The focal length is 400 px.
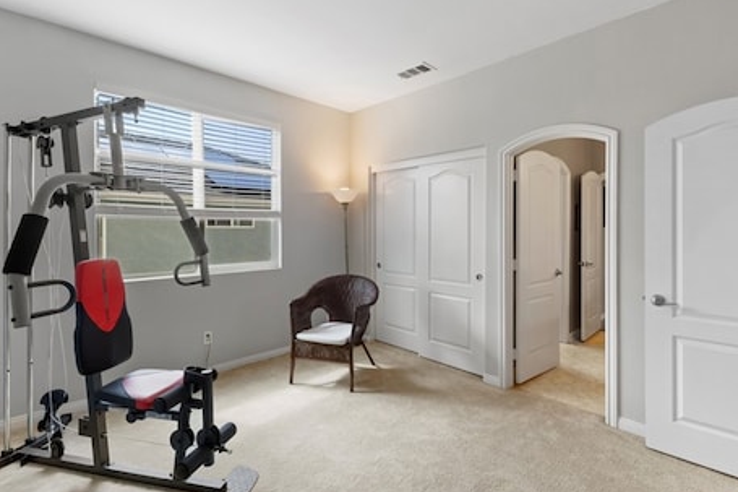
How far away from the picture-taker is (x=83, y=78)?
10.2ft

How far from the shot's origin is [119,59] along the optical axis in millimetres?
3268

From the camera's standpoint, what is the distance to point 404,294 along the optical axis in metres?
4.54

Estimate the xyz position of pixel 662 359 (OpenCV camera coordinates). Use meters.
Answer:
(1.82, 0.69, 2.46)

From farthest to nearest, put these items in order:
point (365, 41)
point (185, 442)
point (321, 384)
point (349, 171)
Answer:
point (349, 171)
point (321, 384)
point (365, 41)
point (185, 442)

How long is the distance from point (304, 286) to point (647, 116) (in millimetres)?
3554

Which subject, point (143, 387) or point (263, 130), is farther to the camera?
point (263, 130)

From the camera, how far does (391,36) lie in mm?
3008

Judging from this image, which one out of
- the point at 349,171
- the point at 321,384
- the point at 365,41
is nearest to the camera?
the point at 365,41

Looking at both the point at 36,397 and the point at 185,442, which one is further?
the point at 36,397

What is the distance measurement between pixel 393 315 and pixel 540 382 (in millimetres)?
1692

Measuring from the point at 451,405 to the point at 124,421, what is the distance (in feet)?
7.90

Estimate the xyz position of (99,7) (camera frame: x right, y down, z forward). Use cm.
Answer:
(-179, -160, 269)

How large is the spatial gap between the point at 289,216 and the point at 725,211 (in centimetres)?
368

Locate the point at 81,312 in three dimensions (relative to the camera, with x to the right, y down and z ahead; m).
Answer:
(-1.45, 0.33, 2.15)

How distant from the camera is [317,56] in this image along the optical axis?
133 inches

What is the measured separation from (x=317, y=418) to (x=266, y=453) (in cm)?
52

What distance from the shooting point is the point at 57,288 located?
305 cm

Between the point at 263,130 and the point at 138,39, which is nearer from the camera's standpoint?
the point at 138,39

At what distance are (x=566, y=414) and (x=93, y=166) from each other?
4.08 meters

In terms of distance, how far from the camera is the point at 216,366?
12.9ft

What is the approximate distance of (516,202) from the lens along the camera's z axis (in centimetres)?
349

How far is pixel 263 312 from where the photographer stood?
430 centimetres
